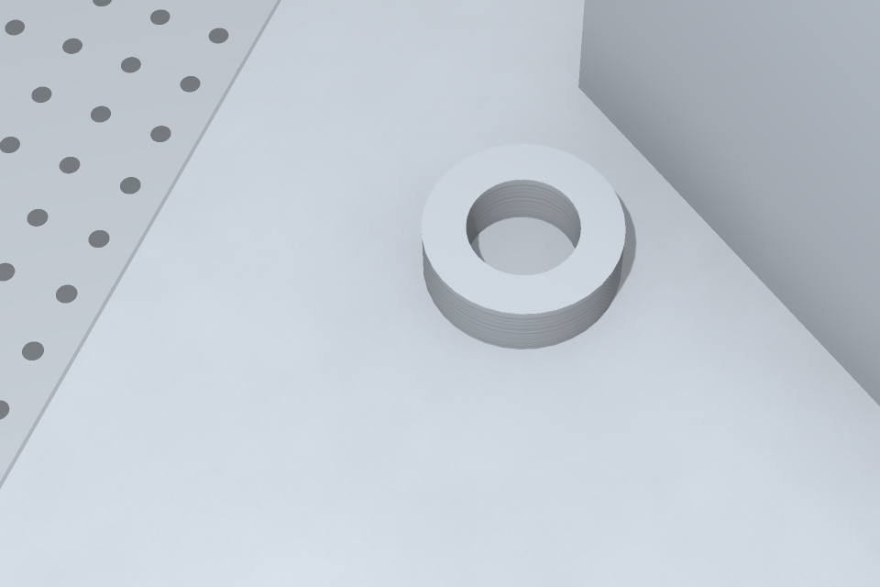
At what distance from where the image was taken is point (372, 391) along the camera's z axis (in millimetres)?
552

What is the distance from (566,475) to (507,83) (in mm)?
133

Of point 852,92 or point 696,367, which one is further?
point 696,367

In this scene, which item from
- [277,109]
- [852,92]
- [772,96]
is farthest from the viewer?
[277,109]

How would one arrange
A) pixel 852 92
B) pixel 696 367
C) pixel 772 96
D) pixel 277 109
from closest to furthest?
pixel 852 92 < pixel 772 96 < pixel 696 367 < pixel 277 109

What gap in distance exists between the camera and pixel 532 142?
0.60 meters

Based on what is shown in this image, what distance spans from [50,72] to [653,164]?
1.07 m

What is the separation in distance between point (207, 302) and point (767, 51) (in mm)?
174

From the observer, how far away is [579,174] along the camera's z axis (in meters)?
0.57

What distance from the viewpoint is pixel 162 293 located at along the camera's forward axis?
570 millimetres

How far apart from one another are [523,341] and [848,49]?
133 mm

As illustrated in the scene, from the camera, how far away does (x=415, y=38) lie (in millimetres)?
617

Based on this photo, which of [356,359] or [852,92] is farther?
[356,359]

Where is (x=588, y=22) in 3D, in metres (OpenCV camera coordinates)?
(0.043, -0.078, 0.577)

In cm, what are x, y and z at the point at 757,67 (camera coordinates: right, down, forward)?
(8.0, -5.7, 50.8)

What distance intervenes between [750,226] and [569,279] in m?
0.05

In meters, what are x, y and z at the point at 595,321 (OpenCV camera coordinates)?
(0.044, 0.008, 0.562)

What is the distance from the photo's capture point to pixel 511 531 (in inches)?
20.84

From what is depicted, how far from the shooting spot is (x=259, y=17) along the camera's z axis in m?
1.61

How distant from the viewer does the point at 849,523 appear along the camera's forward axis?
0.53m

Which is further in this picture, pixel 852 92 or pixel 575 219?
pixel 575 219

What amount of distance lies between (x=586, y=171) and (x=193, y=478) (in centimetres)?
13.9

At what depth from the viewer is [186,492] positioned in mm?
537
